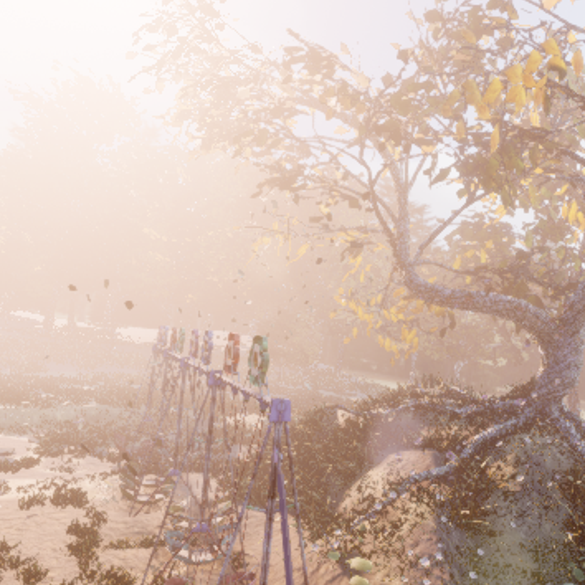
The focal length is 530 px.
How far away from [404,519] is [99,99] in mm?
81842

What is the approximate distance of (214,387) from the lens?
1537 cm

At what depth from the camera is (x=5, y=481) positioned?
22.8 meters

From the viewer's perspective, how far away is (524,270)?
88.9ft

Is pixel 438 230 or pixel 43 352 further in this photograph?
pixel 43 352

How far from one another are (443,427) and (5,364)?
52.6 m

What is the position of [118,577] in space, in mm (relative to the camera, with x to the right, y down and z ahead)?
(-4831, 8010, 14476)

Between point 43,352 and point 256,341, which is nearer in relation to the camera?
point 256,341

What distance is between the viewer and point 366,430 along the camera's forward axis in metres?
22.4

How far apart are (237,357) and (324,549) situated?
790 cm

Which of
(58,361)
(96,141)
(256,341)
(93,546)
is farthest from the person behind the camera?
(96,141)

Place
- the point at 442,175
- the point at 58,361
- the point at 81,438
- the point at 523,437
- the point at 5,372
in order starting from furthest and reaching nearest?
the point at 58,361 > the point at 5,372 > the point at 81,438 > the point at 442,175 > the point at 523,437

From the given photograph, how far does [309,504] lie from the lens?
68.3 ft

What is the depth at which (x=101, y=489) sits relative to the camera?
77.2 ft

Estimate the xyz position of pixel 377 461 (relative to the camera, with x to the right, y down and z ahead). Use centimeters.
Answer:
(358, 705, 2114)

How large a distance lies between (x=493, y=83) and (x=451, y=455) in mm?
12760

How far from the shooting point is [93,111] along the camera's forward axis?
265 feet

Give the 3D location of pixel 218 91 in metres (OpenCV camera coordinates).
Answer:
(-3.76, -10.51, 29.42)

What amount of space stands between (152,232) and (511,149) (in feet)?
210

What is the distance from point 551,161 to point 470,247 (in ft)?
88.9

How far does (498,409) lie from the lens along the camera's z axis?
22926 millimetres

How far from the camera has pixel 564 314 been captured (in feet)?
73.8

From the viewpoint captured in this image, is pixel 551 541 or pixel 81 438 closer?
pixel 551 541
